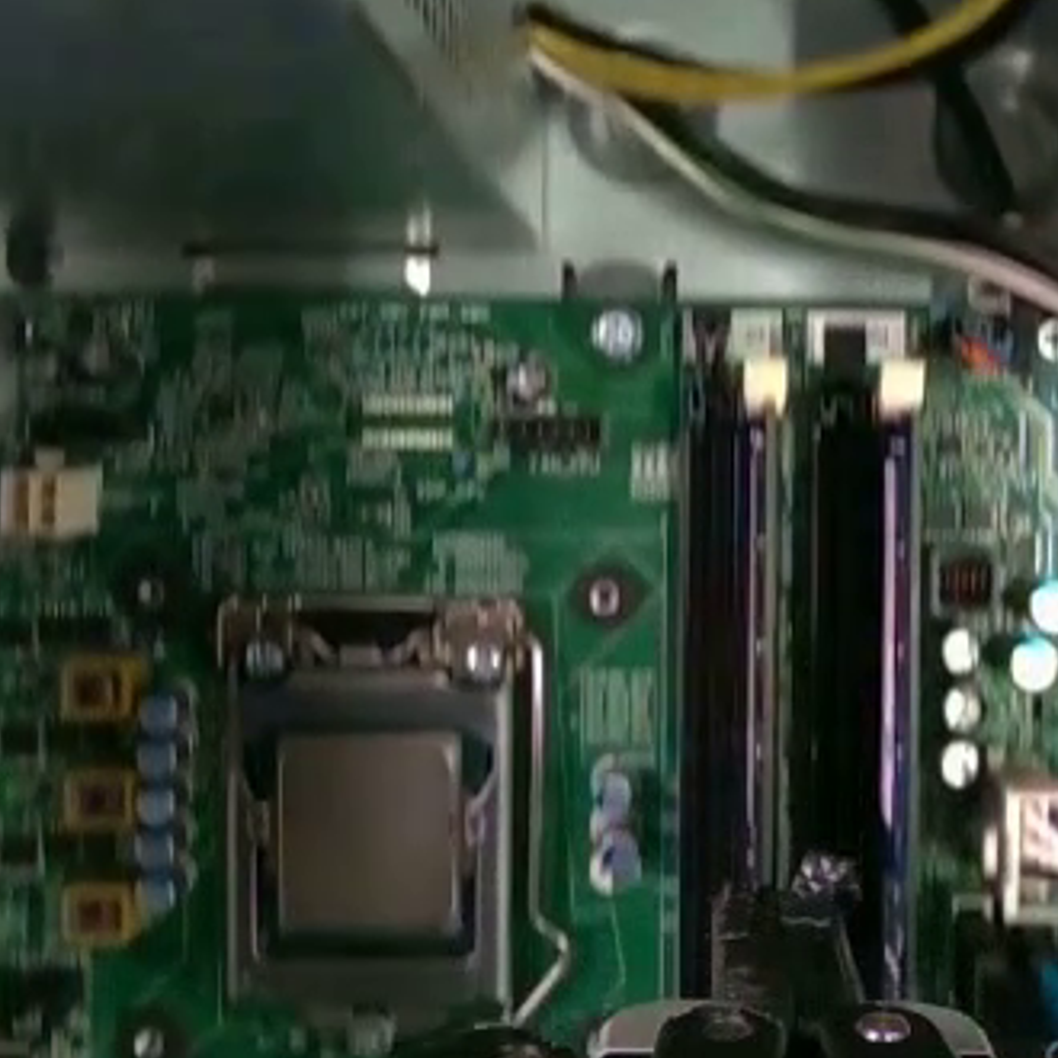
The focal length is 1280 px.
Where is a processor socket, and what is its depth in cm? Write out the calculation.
Location: (373, 825)
Endpoints: (378, 604), (378, 1011)
Apparent size = 1011 - 604 = 407 px
True size ~ 6.6 cm
Depth = focal length * true size / apparent size = 1280 * 6.6 / 407 = 20.8 cm
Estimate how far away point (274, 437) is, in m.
0.211
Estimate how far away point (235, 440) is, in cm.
21.1
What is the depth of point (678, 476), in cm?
21.1
